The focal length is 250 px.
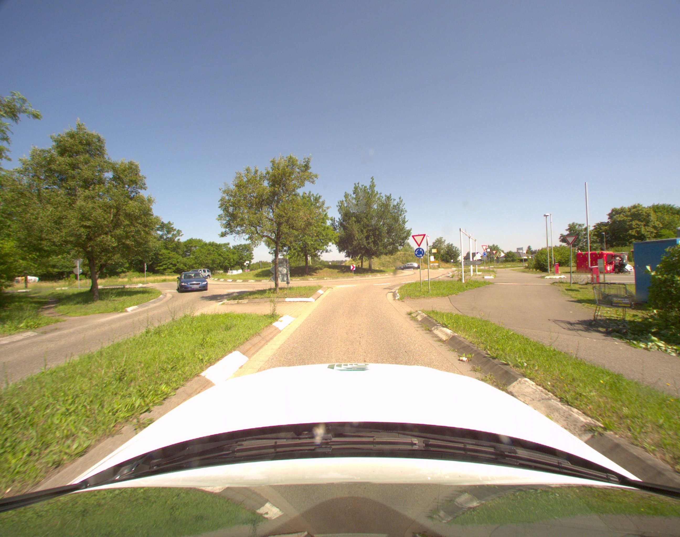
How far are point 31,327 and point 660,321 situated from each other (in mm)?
16747

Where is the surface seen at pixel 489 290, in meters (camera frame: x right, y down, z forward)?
(8.02, 1.29, 14.14)

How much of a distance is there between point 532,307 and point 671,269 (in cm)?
344

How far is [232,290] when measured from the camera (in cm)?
1843

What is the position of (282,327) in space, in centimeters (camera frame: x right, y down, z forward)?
(-155, 150, 639)

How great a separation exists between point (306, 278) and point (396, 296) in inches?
561

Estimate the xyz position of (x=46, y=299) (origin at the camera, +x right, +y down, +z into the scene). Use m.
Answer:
(-19.47, 2.09, 16.60)

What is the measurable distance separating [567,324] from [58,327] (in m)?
14.9

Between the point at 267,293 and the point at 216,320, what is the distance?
23.1ft

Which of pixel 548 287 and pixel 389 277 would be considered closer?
pixel 548 287

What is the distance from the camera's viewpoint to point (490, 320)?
7.10 metres

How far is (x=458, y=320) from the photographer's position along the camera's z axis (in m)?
6.25

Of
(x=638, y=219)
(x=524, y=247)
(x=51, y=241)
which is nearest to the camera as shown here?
(x=51, y=241)

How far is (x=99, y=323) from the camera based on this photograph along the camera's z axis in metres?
8.37

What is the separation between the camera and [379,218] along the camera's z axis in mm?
29012

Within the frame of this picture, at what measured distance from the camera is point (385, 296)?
41.7 feet

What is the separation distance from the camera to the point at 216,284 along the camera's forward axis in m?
24.0

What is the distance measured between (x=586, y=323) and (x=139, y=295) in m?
21.1

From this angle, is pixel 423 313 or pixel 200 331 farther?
pixel 423 313

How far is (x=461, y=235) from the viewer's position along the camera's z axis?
730 inches

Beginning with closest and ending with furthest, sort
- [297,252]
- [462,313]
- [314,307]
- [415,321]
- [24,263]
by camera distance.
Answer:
[415,321] < [462,313] < [314,307] < [24,263] < [297,252]

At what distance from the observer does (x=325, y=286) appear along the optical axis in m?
18.1
